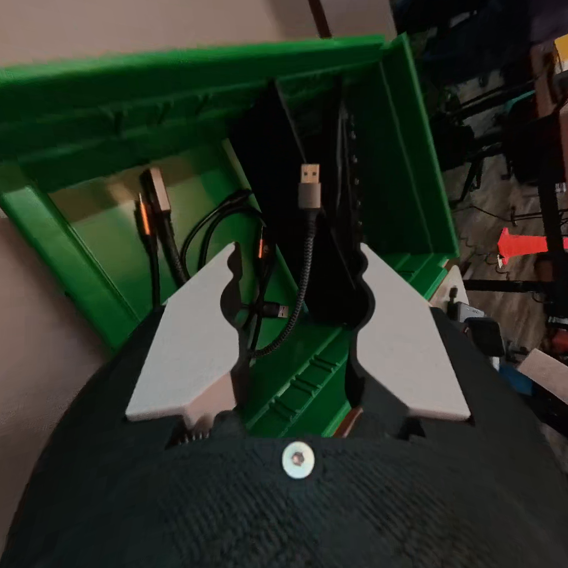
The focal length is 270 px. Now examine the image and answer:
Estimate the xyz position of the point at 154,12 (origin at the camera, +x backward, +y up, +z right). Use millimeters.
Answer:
(-198, 203, -95)

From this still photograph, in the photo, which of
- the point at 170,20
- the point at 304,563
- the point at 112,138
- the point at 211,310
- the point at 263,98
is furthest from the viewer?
the point at 170,20

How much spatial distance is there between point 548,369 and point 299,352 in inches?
126.81

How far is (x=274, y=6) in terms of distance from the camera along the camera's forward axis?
0.26 m

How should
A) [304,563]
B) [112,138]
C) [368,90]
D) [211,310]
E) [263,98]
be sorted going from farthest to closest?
[368,90], [263,98], [112,138], [211,310], [304,563]

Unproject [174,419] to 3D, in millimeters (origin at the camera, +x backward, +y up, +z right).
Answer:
(-63, -29, -24)

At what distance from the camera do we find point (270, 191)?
222mm

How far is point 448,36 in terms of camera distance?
0.78m

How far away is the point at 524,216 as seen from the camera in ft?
9.69

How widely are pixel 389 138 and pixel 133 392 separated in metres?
0.30

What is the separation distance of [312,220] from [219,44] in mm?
185

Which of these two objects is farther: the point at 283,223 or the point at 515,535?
the point at 283,223

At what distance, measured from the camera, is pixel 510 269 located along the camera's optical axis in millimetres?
2968

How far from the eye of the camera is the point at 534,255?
3593 mm

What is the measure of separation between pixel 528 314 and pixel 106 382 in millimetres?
4633

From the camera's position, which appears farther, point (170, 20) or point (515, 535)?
point (170, 20)

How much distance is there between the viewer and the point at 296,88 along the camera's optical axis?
0.20 meters

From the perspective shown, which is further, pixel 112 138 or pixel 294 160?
pixel 294 160

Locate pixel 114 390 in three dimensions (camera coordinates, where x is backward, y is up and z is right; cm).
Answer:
(-6.9, -2.5, -4.0)

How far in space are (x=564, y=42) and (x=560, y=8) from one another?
0.67 m

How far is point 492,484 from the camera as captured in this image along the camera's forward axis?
50 mm

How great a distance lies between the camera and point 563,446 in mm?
4473

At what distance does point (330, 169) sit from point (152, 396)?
197mm
